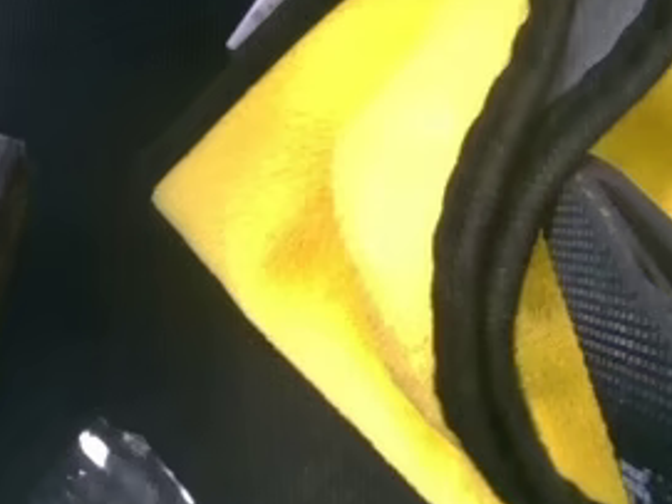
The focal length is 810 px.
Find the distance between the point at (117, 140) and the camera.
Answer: 227mm.
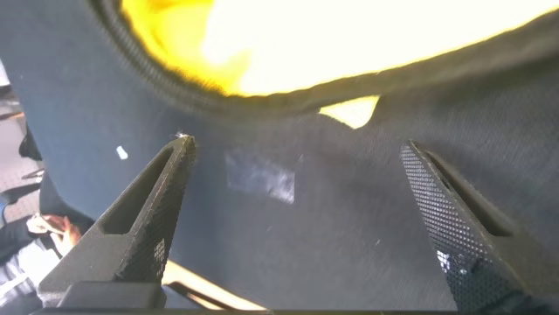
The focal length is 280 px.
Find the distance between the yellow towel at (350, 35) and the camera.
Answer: 134mm.
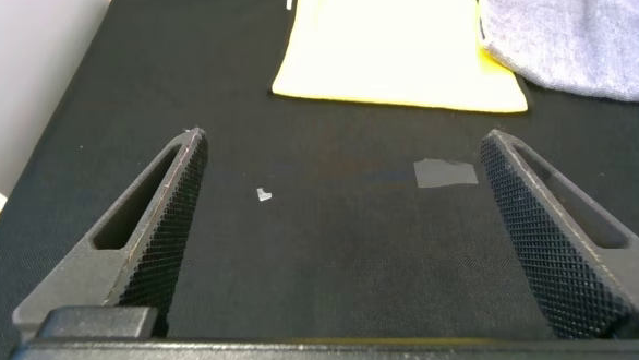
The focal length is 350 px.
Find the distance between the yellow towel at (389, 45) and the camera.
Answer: 475mm.
